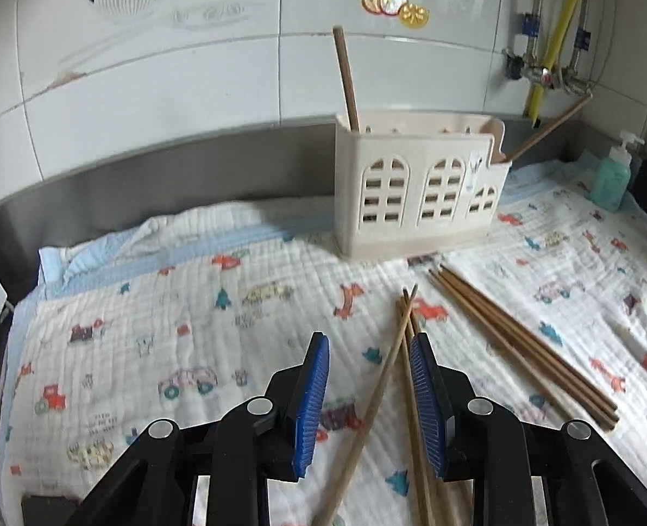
- please estimate depth for point (587, 459)
[1] 44 millimetres
[2] 24 millimetres
- 1
- Relative to the camera, is point (284, 306) nearer than point (470, 463)?
[1] Yes
[2] No
- 2
- Give me the range from the camera to point (452, 100).
[1] 189 millimetres
[2] 289 millimetres
[3] 441 millimetres
- 3
- how far past point (248, 427) is point (531, 167), depth-wise
[1] 865 millimetres
[2] 469 millimetres
- 2
